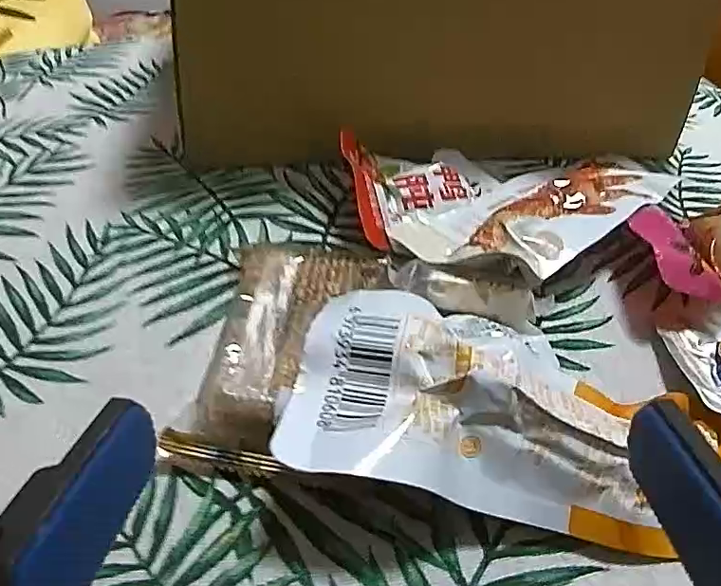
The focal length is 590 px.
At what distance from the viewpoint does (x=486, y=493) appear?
154 millimetres

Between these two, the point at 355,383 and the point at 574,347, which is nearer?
the point at 355,383

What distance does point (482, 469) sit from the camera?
0.510 ft

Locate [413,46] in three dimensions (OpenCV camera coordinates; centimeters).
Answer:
(2.4, -11.7, 26.1)

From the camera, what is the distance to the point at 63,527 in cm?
7.7

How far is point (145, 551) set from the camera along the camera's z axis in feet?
0.490

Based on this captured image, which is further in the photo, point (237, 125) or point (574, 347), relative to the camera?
point (237, 125)

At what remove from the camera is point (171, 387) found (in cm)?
19.4

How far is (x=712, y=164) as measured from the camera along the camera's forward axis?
34.8cm

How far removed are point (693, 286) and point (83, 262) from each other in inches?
10.26

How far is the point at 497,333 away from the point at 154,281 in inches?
5.45

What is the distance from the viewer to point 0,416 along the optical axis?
0.175 meters

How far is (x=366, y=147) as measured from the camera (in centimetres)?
30.1

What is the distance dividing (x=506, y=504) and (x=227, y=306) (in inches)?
5.08

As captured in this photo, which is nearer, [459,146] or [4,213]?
[4,213]

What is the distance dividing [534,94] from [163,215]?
7.93 inches

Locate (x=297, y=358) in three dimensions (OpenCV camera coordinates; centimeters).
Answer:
(-2.0, 2.1, 18.2)
